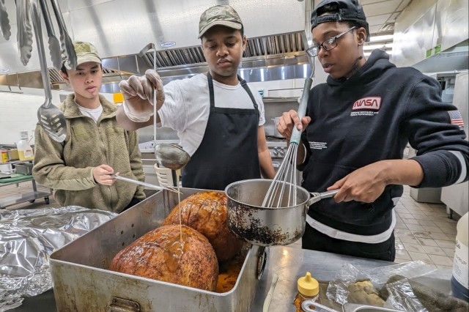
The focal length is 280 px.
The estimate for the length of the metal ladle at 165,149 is three hundred ninety-three millimetres.
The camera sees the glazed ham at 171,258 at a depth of six hundred thirty-three millimetres.
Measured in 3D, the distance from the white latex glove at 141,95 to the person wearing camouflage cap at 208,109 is three hundred seventy-eight millimetres.
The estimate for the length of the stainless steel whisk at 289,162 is four hundred sixty-one millimetres.
